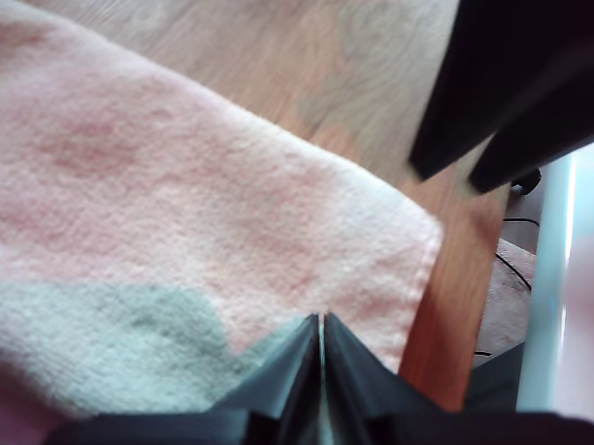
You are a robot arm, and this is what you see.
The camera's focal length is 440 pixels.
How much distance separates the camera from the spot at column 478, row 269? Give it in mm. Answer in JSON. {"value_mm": 181}
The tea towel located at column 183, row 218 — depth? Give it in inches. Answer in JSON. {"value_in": 5.6}
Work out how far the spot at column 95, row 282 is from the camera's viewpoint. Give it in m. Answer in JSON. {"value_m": 0.126}
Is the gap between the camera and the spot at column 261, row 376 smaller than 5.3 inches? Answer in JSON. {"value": true}
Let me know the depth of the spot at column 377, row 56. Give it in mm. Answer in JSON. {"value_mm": 231}
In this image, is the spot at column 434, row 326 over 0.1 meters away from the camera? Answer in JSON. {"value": true}
